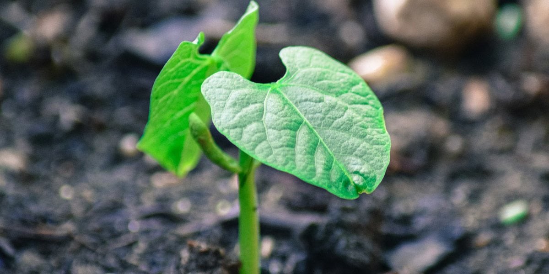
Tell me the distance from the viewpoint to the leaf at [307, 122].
181 millimetres
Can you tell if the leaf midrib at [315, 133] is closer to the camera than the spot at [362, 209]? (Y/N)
Y
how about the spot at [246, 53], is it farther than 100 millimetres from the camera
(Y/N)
Y
